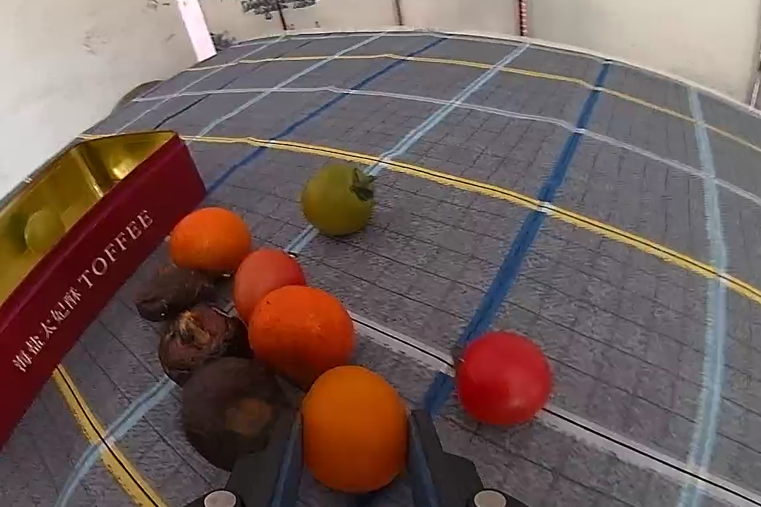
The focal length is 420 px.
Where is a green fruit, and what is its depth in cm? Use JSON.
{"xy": [338, 198], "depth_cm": 19.1}
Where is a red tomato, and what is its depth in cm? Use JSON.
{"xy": [503, 377], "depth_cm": 12.0}
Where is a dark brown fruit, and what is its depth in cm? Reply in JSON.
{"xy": [235, 412], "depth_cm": 13.2}
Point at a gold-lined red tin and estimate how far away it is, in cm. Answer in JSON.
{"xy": [38, 322], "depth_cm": 17.9}
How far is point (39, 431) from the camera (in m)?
0.17
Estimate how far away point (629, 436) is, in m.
0.12
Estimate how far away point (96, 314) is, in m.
0.21
